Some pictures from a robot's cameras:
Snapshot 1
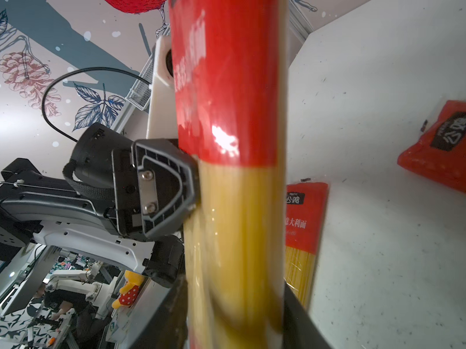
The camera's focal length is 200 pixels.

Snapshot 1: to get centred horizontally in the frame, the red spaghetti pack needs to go left.
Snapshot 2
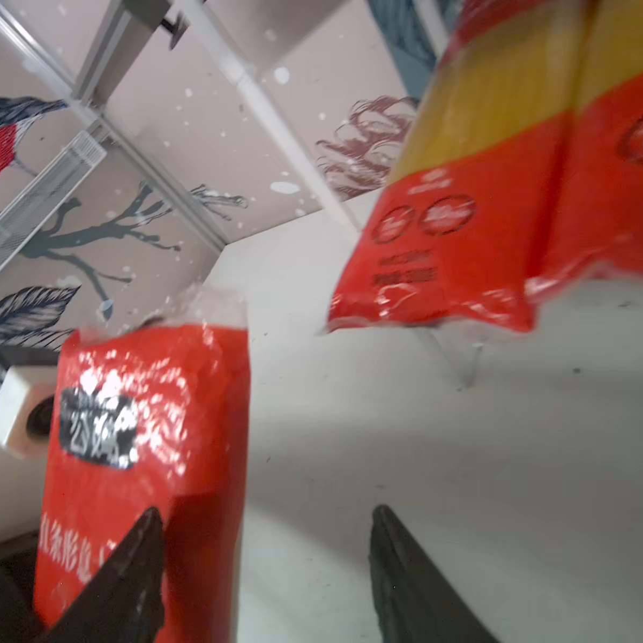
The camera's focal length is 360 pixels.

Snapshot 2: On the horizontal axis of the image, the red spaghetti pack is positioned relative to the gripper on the left.
